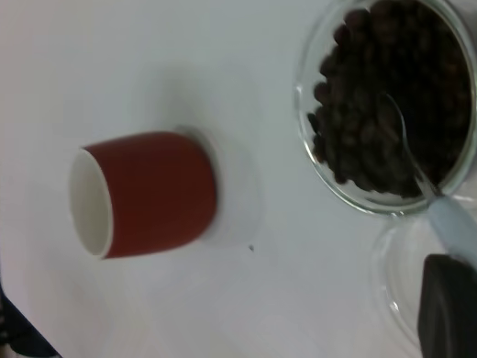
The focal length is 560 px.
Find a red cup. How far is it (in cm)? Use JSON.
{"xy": [143, 188], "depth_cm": 38.6}
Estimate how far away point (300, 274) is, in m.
0.369
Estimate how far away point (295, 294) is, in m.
0.374
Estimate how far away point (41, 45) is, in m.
0.670
